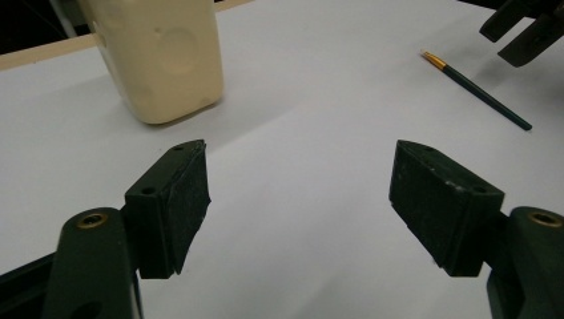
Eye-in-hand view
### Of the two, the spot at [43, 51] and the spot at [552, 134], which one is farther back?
Measured from the camera, the farther of the spot at [43, 51] and the spot at [552, 134] is the spot at [43, 51].

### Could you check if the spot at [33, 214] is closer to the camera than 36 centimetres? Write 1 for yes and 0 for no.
1

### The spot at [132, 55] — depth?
The camera's distance to the spot at [132, 55] comes out to 19.5 centimetres.

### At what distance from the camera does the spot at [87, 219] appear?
From the viewpoint of this photo, the spot at [87, 219] is 7.1 centimetres away.

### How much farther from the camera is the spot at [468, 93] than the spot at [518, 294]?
From the camera, the spot at [468, 93] is more distant than the spot at [518, 294] by 22.9 centimetres.

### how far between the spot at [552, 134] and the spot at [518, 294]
The distance of the spot at [552, 134] from the spot at [518, 294] is about 26.6 centimetres.

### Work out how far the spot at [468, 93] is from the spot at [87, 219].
A string stretched from the spot at [468, 93] to the spot at [87, 219] would measure 33.6 centimetres.

